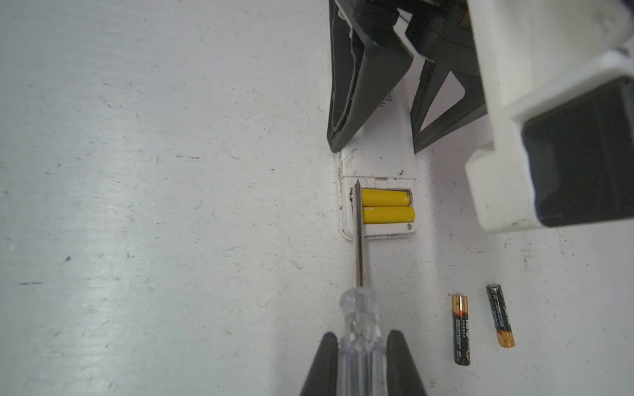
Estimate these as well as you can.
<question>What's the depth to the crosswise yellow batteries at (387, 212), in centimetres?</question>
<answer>I'd say 17 centimetres.</answer>
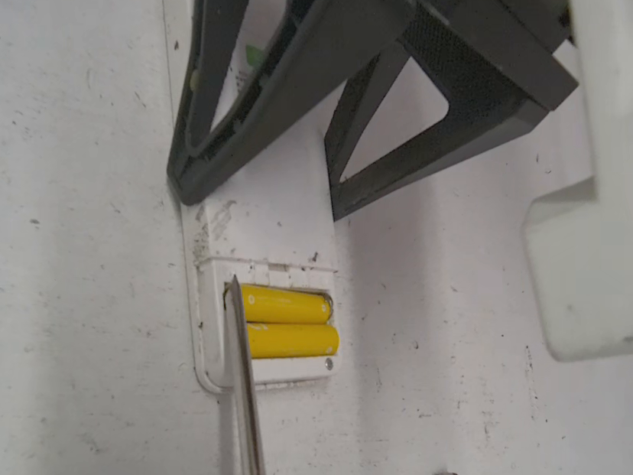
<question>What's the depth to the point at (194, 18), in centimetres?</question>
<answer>I'd say 14 centimetres.</answer>
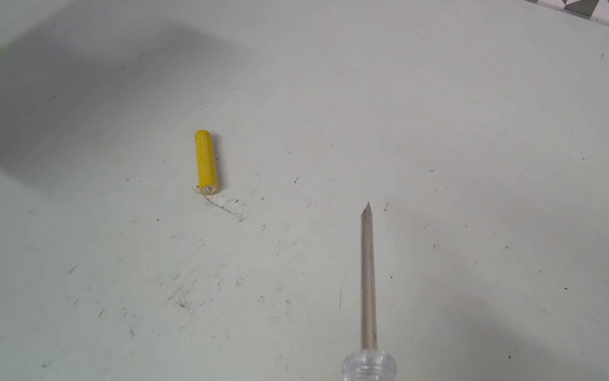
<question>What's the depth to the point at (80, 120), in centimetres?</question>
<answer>I'd say 29 centimetres.</answer>
